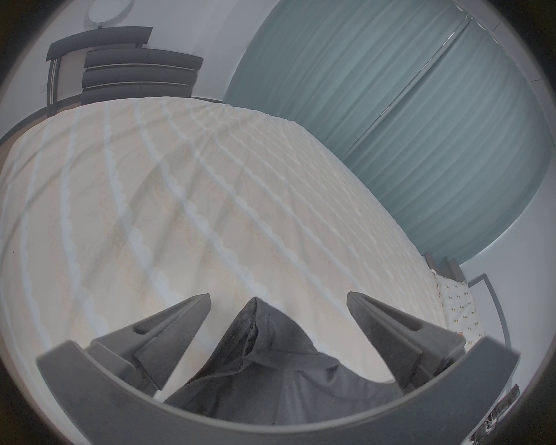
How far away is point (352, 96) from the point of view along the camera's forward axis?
958 millimetres

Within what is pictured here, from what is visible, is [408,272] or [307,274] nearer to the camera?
[307,274]

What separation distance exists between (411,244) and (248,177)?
1.14 meters

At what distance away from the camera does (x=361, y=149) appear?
43.98 inches

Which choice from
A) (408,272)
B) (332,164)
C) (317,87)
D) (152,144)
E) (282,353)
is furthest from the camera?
(317,87)

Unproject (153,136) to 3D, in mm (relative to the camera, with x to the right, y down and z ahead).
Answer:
(-233, -162, 206)

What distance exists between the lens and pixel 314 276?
8.76 inches

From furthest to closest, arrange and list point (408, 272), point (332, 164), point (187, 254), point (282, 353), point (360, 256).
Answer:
point (332, 164) → point (408, 272) → point (360, 256) → point (187, 254) → point (282, 353)

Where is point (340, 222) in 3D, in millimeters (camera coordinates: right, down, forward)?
(166, 1, 377)

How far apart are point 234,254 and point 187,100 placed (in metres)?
0.49

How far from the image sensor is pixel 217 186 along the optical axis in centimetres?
22.6

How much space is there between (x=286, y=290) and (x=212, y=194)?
171 mm

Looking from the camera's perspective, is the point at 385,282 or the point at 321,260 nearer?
the point at 321,260

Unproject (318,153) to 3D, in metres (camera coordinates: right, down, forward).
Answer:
(0.217, -0.358, 0.727)

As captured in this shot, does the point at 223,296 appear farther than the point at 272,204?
No

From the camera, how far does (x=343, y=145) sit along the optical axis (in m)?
1.19

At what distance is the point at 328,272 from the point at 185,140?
36.9cm

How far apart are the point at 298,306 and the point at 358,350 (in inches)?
5.41

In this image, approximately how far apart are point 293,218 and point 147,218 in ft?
0.75

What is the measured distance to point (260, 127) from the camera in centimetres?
51.4

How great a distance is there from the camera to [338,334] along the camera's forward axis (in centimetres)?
17.8

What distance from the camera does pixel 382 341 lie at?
0.160 feet

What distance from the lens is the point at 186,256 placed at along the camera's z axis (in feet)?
0.47
